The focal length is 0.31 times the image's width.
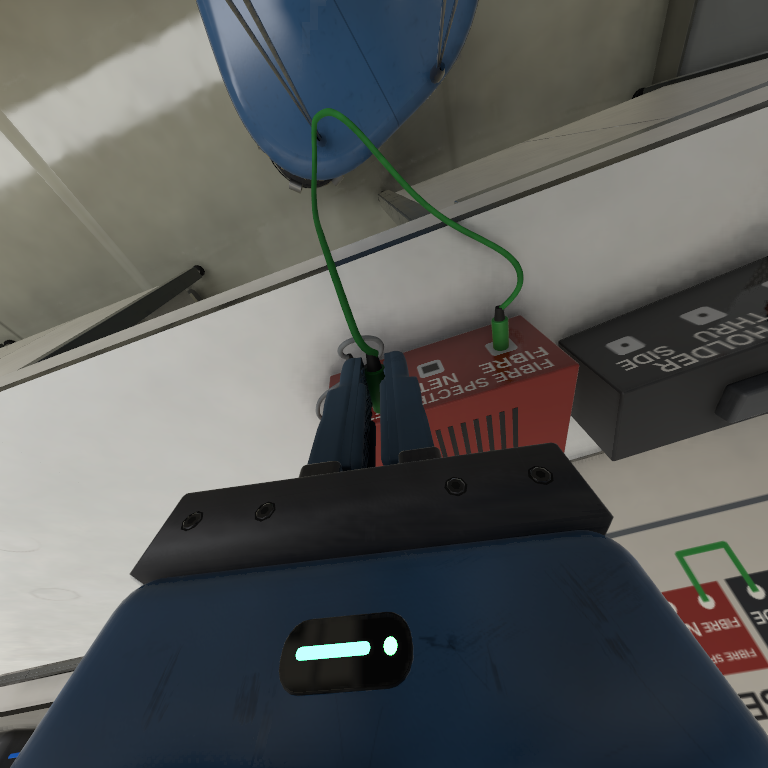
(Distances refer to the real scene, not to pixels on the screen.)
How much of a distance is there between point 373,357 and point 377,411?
0.033 m

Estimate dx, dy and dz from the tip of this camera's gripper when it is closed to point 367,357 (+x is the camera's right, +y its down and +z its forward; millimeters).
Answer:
(-5, -9, -15)

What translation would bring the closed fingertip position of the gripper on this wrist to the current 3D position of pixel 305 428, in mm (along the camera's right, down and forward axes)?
(-87, 56, 163)

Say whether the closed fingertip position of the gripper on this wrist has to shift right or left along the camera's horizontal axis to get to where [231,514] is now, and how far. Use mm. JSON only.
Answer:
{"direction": "left", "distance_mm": 32}

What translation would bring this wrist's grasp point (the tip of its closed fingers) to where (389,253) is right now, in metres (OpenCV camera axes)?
(0.008, -0.096, 0.057)

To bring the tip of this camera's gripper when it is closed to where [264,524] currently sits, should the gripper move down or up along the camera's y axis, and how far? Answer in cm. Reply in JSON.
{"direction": "down", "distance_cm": 3.5}

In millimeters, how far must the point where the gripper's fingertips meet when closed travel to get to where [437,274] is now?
120

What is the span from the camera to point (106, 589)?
20.96 inches

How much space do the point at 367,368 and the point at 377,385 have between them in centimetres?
1.0

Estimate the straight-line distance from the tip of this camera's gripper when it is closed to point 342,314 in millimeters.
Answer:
106

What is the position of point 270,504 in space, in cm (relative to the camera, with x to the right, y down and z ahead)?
(-2.6, 2.8, 6.3)

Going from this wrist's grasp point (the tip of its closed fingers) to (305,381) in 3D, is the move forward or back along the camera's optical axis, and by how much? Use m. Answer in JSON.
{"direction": "forward", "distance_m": 0.123}

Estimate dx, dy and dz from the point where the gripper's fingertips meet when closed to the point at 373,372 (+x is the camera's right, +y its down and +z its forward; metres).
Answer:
(-0.002, -0.002, -0.013)

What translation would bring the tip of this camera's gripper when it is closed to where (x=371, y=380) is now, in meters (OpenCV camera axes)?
(-0.003, 0.002, -0.012)

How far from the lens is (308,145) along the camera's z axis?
2.088ft

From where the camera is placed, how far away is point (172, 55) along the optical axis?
2.318ft

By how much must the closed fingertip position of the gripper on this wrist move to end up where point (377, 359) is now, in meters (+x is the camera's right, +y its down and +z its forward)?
(0.000, -0.008, -0.014)

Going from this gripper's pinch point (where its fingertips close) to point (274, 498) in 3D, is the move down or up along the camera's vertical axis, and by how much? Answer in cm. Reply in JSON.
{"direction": "down", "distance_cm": 3.1}

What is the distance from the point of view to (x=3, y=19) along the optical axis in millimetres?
650
